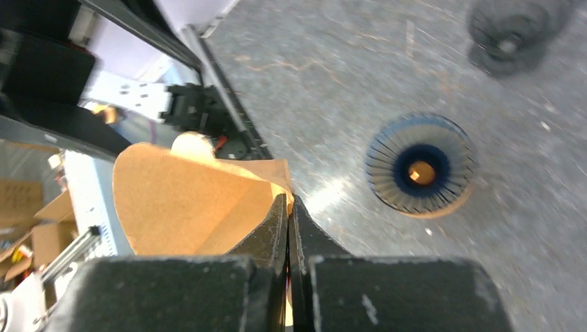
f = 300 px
What's the camera depth reading for the surface at (527, 231) in m? Digits only.
Answer: 0.380
From the camera, how far is the surface at (228, 35) in m? Digits only.
Answer: 0.685
how far is the surface at (236, 50) from the surface at (421, 196) in real life
Report lengths in m. Digits only.
Answer: 0.525
Distance from the surface at (219, 234) to the surface at (85, 243) in m? Digits only.
Answer: 0.816
